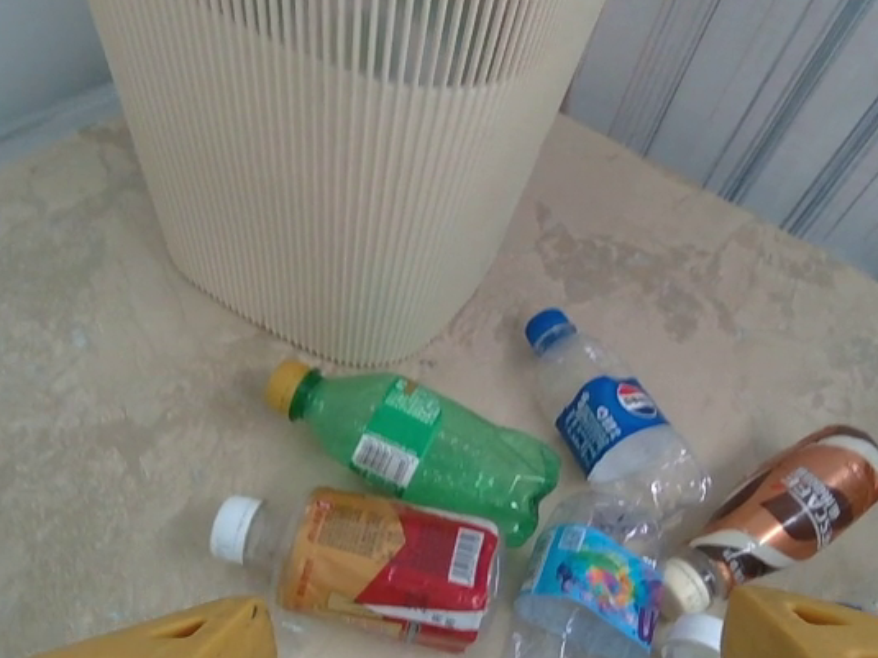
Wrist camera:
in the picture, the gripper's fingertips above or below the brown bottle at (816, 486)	below
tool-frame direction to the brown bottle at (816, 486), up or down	down
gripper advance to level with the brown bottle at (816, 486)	23.0 cm
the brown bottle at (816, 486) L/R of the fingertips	right
